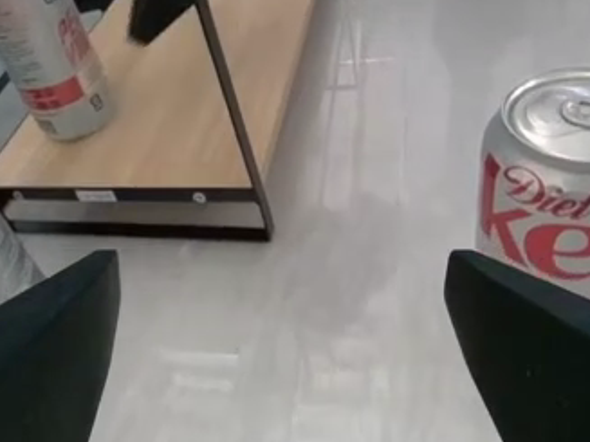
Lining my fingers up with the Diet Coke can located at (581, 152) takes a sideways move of 0.11 meters right.
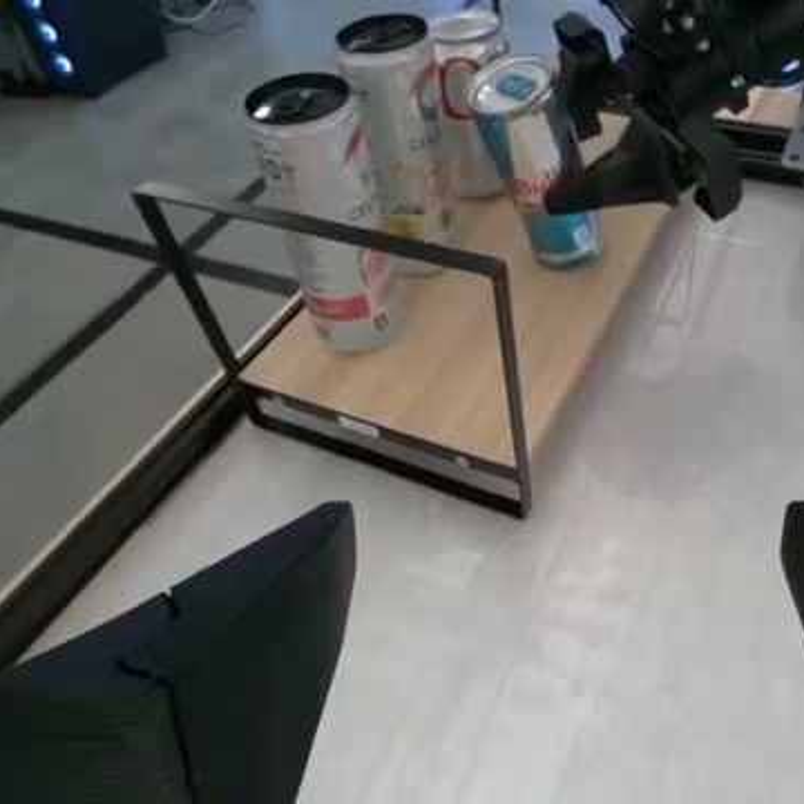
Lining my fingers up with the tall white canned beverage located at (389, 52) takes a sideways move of 0.07 meters left.
